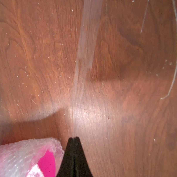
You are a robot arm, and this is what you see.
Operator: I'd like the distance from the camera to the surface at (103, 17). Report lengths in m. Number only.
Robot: 0.118
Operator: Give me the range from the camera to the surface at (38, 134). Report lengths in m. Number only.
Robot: 0.184
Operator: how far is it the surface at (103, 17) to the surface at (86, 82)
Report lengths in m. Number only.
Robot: 0.076
